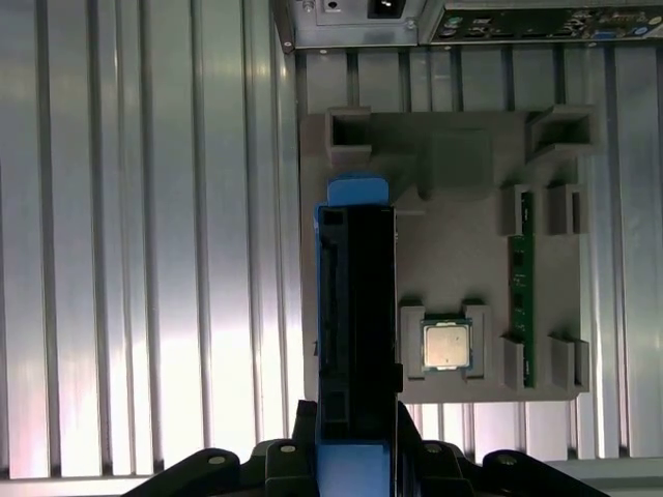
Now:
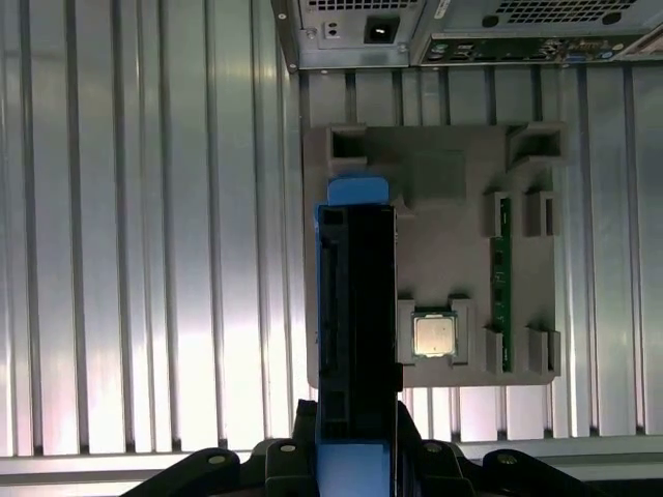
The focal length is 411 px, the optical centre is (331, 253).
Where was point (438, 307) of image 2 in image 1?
[451, 313]
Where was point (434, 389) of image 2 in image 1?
[446, 406]
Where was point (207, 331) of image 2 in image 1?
[193, 337]
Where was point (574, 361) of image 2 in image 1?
[601, 375]
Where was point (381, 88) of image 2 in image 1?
[387, 70]
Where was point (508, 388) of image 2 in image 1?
[528, 404]
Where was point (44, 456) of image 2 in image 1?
[10, 479]
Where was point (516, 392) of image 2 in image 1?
[537, 409]
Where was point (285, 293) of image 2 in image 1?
[279, 294]
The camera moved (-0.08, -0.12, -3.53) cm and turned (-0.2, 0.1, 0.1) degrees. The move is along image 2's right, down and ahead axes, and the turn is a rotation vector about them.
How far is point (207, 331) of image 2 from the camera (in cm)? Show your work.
Same point in image 1: (193, 337)
Lens distortion: small
With the camera's turn undone = (193, 337) rotated by (0.2, -0.1, -0.1) degrees = (192, 336)
Parallax in x = 192 - 207 = -15 px
Pixels from centre = 192 - 331 = -139 px
Depth = (focal length × move right - pixels from centre × move ahead) / parallax = (411 × (-0.08) - (-139) × (-3.53)) / (-15) = (-32.88 - 490.67) / (-15) = -523.55 / (-15) = 34.9 cm
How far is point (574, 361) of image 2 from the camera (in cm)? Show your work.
Same point in image 1: (601, 375)
Lens distortion: small
With the camera's turn undone = (601, 375) rotated by (0.2, -0.1, -0.1) degrees = (600, 373)
Parallax in x = 600 - 574 = 26 px
Pixels from centre = 600 - 331 = 269 px
Depth = (focal length × move right - pixels from centre × move ahead) / parallax = (411 × (-0.08) - 269 × (-3.53)) / 26 = (-32.88 - (-949.57)) / 26 = 916.69 / 26 = 35.3 cm
